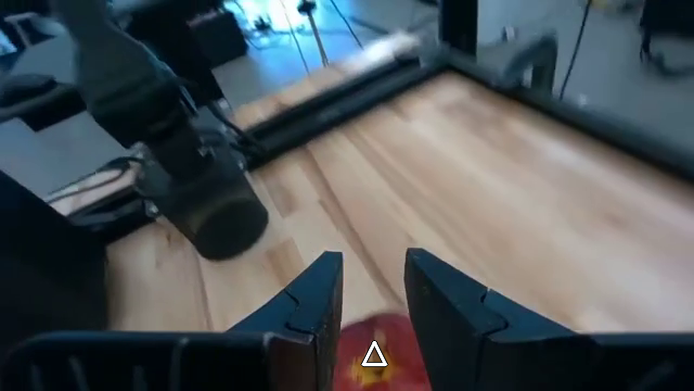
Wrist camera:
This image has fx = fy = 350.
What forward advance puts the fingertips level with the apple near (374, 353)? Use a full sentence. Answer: Moving straight along its axis, the tool tip reaches the level of the apple near (374, 353) after 37 millimeters.
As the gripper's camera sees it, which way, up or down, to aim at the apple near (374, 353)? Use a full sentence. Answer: To point right at the apple near (374, 353), the image-frame shift for the gripper is down.
